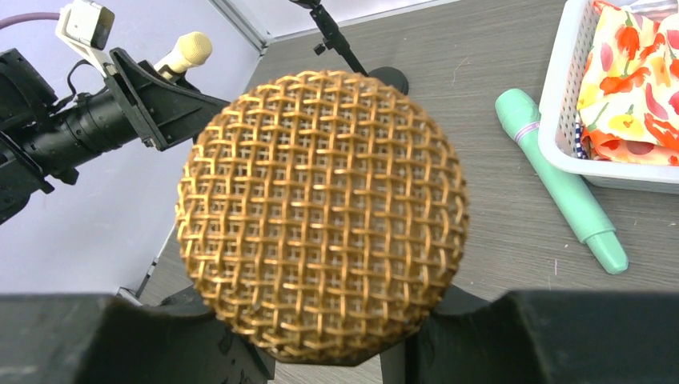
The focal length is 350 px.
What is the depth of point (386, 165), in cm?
6.2
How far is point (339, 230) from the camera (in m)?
0.059
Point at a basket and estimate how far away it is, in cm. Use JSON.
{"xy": [612, 175], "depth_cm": 27.1}
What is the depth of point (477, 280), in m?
0.388
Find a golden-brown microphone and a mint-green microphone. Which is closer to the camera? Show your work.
Golden-brown microphone: pixel (323, 219), depth ≈ 5.9 cm
Mint-green microphone: pixel (517, 111), depth ≈ 40.4 cm
Comparison: 5.9 < 40.4
Closer: golden-brown microphone
